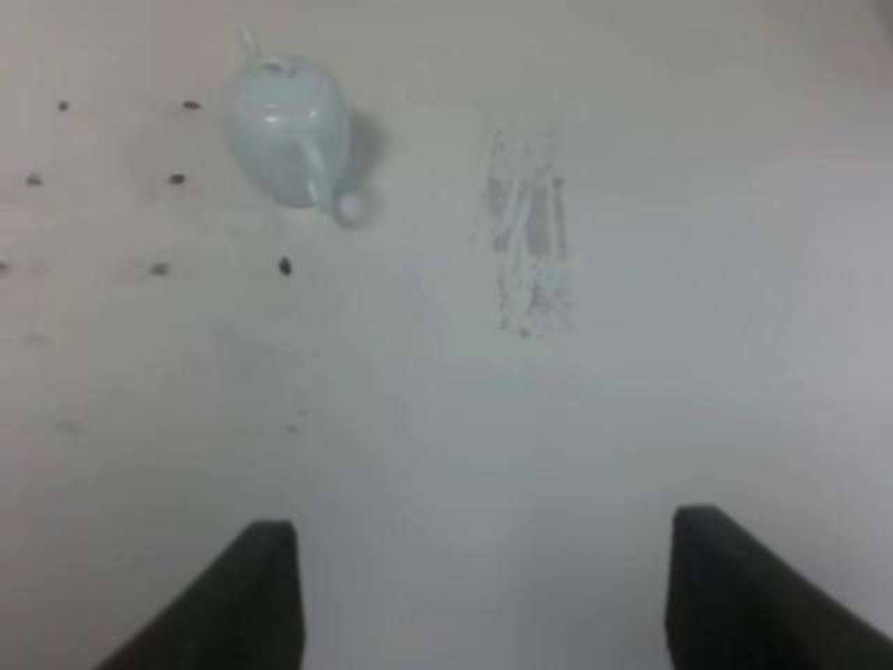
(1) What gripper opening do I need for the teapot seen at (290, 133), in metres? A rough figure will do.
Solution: about 0.07 m
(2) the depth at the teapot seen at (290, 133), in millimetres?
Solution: about 447 mm
